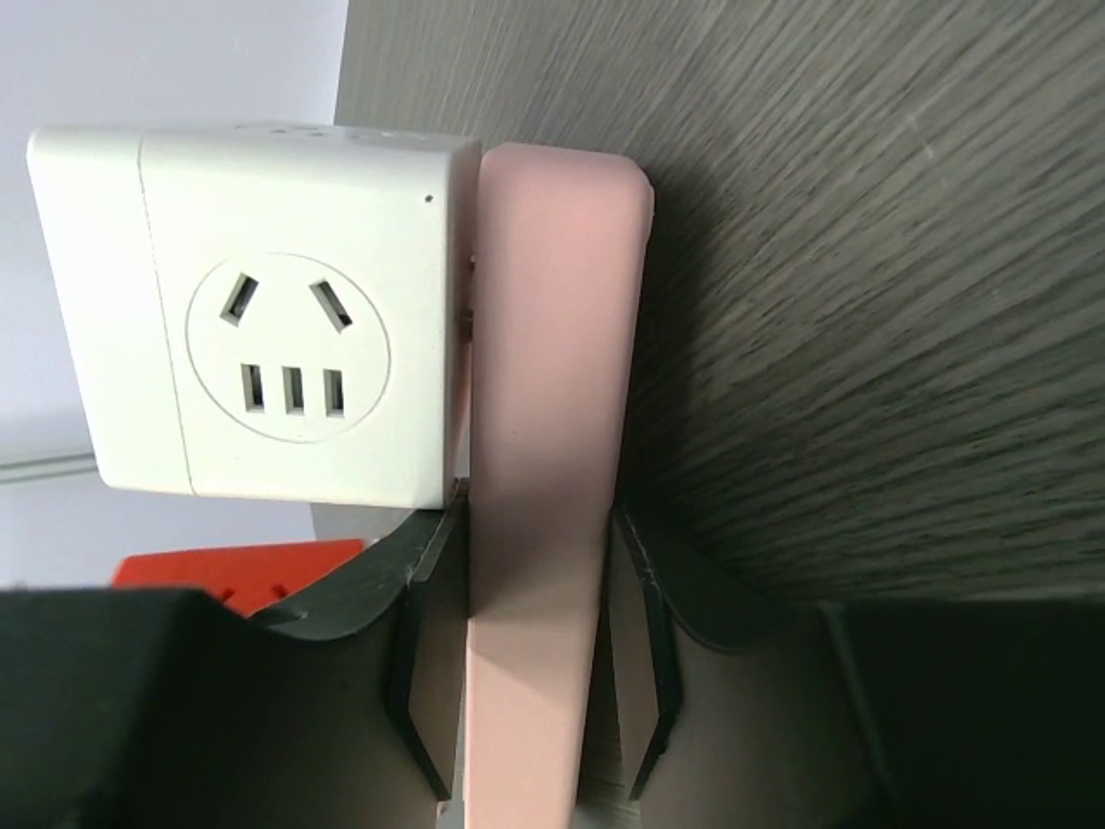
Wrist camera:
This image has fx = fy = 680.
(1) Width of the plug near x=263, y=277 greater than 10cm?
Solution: no
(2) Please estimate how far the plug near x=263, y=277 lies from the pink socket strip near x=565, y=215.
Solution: The direct distance between the plug near x=263, y=277 and the pink socket strip near x=565, y=215 works out to 4.7cm.
